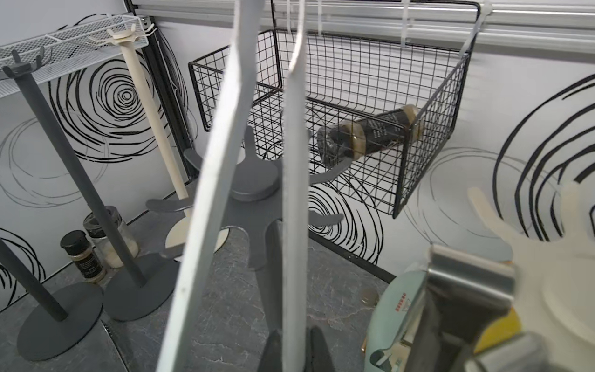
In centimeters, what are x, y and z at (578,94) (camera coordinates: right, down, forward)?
(27.1, -8.3, 30.0)

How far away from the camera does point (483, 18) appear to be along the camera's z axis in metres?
0.280

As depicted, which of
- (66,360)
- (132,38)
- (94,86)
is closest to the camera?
(132,38)

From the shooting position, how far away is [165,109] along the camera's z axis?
31.65 inches

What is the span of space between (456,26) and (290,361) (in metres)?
0.331

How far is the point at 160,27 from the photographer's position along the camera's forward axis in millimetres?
703

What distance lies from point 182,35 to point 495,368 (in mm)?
746

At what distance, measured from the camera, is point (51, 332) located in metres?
0.560

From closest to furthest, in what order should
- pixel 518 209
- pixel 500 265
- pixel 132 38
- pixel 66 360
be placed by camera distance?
pixel 500 265 → pixel 518 209 → pixel 132 38 → pixel 66 360

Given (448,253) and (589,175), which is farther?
(589,175)

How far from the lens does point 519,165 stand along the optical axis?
0.372 metres

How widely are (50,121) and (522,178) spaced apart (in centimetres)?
60.3

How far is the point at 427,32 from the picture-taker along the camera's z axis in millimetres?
316

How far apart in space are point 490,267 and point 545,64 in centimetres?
29.7

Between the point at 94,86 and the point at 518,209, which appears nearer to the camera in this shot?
the point at 518,209

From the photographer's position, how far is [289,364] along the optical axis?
0.078 m

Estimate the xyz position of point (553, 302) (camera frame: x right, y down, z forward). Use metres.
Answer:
(0.076, 0.032, 0.096)

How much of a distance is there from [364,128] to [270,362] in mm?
261

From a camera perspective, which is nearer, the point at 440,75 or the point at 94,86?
the point at 440,75

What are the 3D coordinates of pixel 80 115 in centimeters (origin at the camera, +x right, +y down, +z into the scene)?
(-47.2, -14.3, 66.4)

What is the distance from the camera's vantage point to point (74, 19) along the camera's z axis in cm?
59.7

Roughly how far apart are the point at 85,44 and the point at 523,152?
2.446 feet

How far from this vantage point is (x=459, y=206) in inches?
17.83
